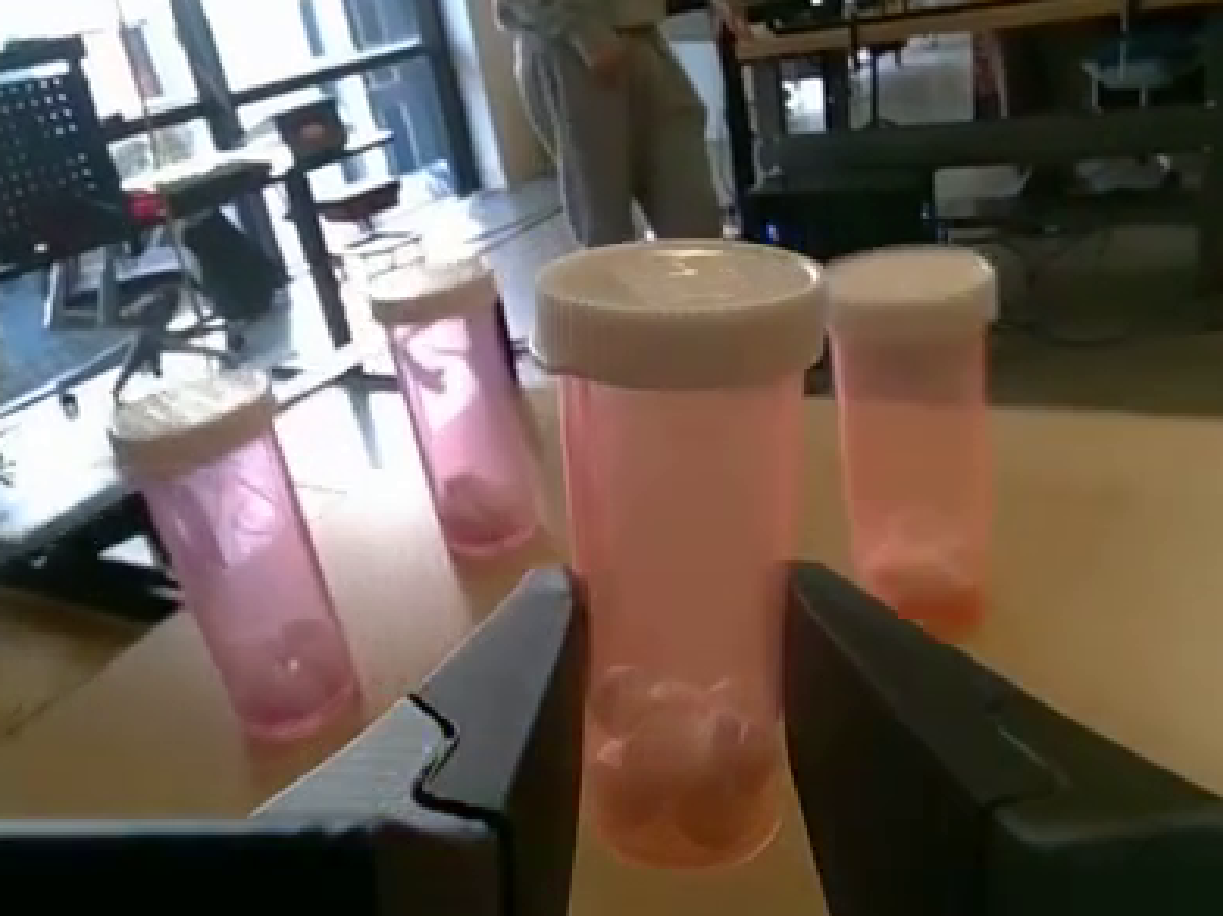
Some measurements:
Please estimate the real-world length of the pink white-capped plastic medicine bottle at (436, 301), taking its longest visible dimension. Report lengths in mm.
66mm
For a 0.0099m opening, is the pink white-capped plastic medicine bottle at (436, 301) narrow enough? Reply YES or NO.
NO
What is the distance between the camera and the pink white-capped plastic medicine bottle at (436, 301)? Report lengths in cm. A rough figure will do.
20cm
